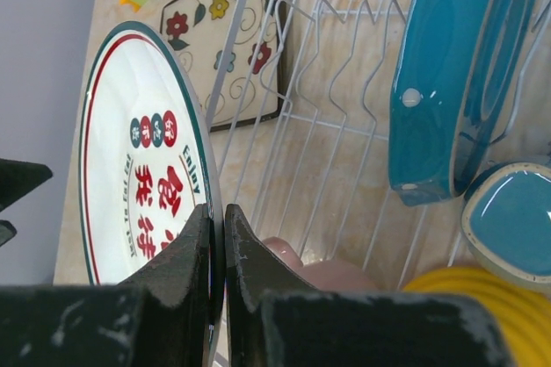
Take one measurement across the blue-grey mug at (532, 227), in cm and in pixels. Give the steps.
True size ≈ 6.0 cm
Edge pixels: (532, 160), (532, 289)
Size in pixels = 289 - 160 = 129 px
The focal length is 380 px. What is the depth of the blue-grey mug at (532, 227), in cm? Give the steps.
Depth = focal length · true size / size in pixels = 380 · 6.0 / 129 = 17.7 cm
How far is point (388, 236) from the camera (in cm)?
33.6
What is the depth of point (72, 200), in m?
0.718
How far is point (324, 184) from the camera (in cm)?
38.3
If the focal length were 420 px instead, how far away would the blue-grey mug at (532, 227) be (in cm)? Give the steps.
Depth = focal length · true size / size in pixels = 420 · 6.0 / 129 = 19.5 cm
